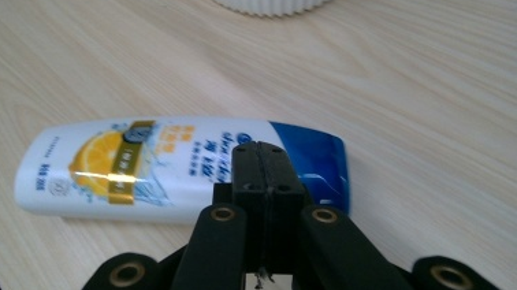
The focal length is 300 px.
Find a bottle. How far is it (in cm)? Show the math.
Location: (133, 167)
Edges: (18, 169), (346, 169)
Span in the image = 346 - 18 = 328 px
Real span ≈ 15.9 cm
Depth = focal length * real span / span in the image = 300 * 15.9 / 328 = 14.5 cm
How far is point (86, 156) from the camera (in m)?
0.15
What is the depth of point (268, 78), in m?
0.20
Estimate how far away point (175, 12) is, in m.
0.24
